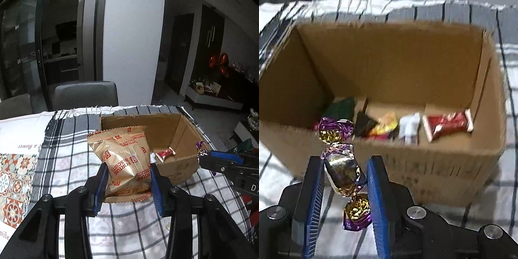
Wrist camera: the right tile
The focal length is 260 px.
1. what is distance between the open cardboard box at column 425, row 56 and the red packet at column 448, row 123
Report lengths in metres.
About 0.093 metres
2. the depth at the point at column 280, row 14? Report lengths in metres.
About 0.600 metres
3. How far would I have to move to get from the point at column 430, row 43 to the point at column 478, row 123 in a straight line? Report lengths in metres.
About 0.109 metres
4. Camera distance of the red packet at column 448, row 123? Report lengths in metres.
About 0.333 metres
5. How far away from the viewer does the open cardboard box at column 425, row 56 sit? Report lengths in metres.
About 0.296 metres
